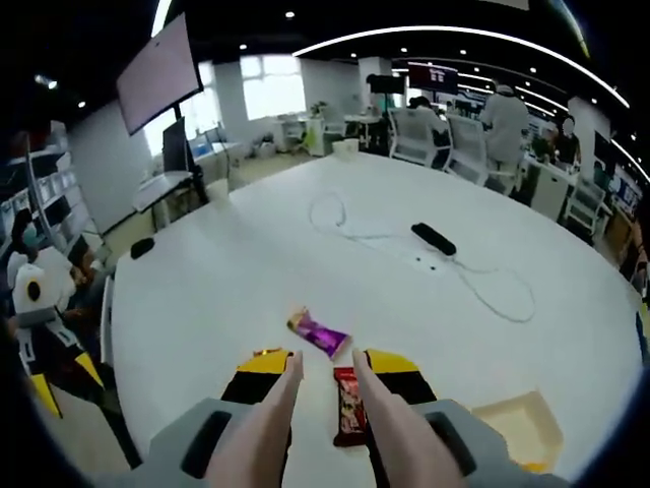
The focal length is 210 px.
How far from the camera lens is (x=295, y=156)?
4.109 metres

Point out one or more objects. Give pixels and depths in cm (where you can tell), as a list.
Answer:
- purple wrapped candy (320, 333): 26.8 cm
- red snack bar (349, 406): 18.2 cm
- cream container (523, 426)
- white counter (203, 295): 35.2 cm

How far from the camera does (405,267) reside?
0.371 meters

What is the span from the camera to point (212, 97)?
316.7 cm

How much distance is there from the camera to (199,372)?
0.766 ft

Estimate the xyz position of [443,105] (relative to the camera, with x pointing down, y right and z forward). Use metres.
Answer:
(-1.780, 1.392, 1.886)

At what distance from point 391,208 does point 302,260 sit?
28.2 centimetres

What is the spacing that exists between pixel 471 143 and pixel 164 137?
1901 mm

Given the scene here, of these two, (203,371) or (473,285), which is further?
(473,285)

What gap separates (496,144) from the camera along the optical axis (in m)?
1.328

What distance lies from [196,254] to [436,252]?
540mm

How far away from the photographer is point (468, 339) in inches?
9.67

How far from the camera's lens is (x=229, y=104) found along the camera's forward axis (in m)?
3.472

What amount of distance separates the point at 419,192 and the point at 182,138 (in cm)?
89.4

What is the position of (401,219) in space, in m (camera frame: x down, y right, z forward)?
(-0.080, 0.178, 0.499)

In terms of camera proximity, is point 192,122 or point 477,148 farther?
point 192,122

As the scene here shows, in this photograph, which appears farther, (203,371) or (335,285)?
(335,285)

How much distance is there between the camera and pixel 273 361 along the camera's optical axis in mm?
89
